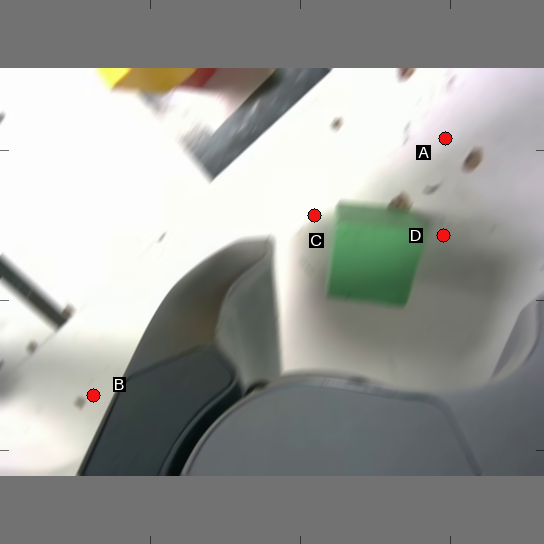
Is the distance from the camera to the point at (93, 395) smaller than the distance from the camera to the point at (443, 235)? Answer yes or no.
no
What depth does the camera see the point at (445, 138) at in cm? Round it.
16
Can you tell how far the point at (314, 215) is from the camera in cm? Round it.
19
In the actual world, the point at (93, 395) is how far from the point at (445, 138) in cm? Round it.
33
